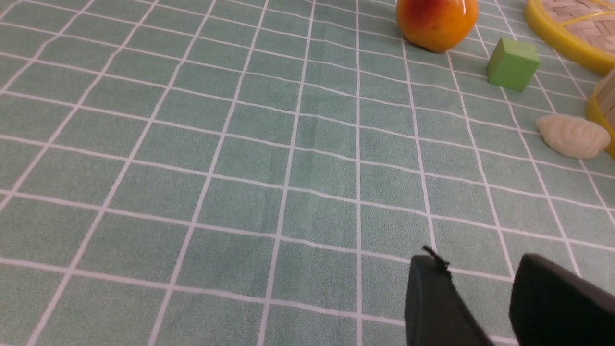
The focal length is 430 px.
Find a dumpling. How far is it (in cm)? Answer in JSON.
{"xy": [575, 136], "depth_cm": 35.8}
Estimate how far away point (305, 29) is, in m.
0.424
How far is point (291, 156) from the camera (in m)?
0.295
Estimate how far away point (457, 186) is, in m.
0.310
